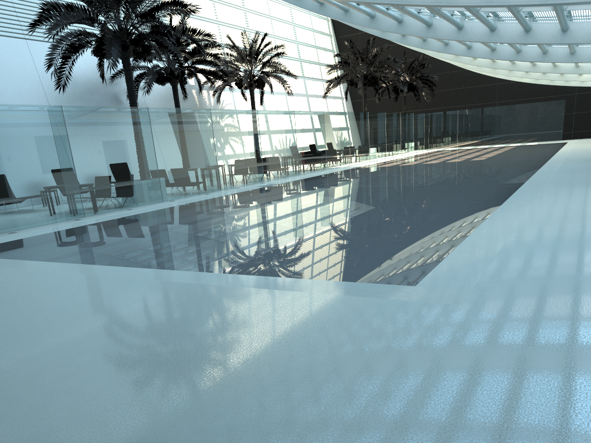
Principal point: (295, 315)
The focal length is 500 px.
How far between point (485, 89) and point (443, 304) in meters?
39.0

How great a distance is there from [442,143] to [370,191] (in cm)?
2818

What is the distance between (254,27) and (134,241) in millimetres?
27671

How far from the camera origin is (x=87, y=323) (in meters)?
4.51

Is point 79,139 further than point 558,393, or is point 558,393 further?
point 79,139

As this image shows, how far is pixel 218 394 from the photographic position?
3.02 meters

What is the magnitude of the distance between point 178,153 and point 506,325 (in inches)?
543

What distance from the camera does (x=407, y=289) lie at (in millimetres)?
4863

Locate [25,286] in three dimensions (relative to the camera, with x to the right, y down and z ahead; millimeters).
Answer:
(-3265, -347, 6089)

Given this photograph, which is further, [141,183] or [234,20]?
[234,20]

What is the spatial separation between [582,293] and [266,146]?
1704cm

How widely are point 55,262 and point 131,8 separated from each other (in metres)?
9.84

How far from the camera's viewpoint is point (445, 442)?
2369 millimetres

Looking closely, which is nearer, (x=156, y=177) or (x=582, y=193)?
(x=582, y=193)

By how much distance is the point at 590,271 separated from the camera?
480 centimetres

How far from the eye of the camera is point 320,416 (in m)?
2.69

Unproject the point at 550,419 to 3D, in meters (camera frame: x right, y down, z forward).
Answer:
(1.26, 0.51, 2.49)

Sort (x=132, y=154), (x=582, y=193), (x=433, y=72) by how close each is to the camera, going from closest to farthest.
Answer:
1. (x=582, y=193)
2. (x=132, y=154)
3. (x=433, y=72)

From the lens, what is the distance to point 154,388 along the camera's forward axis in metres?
3.16

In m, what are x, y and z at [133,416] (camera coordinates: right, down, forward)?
(-0.92, 0.57, 2.85)

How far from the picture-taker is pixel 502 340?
345 cm

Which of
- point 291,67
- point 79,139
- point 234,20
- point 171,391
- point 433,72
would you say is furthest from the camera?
point 433,72

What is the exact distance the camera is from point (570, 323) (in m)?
3.63
